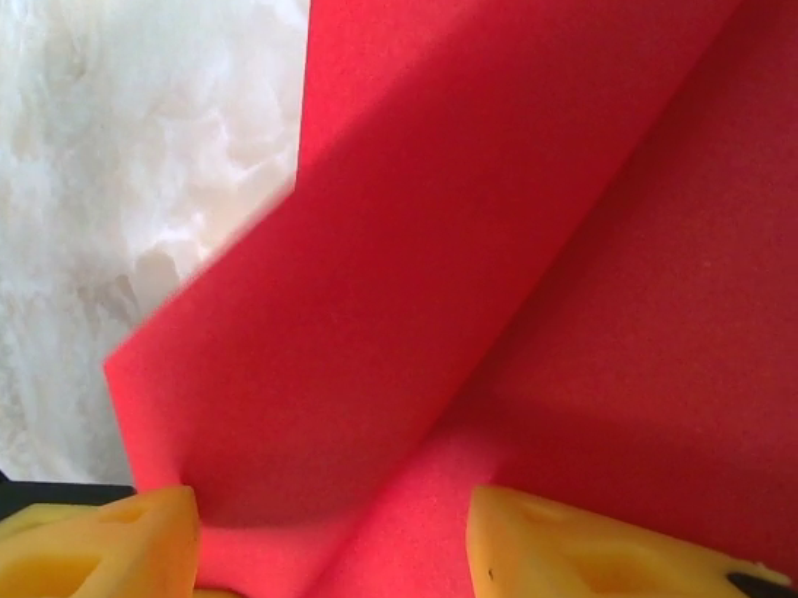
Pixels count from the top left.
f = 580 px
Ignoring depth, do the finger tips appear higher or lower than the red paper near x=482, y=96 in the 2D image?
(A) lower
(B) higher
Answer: A
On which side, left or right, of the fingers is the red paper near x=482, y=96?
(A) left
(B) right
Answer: B
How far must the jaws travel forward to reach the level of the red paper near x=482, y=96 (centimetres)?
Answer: 0.9 centimetres
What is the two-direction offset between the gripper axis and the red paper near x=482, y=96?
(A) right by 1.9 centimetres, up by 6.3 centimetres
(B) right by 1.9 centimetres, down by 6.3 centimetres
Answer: A
